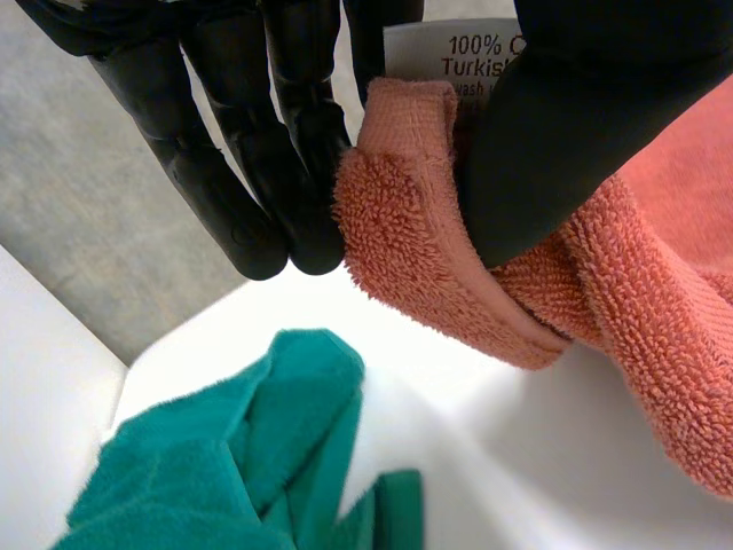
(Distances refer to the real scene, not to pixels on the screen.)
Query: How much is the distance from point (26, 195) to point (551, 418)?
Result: About 615 millimeters apart.
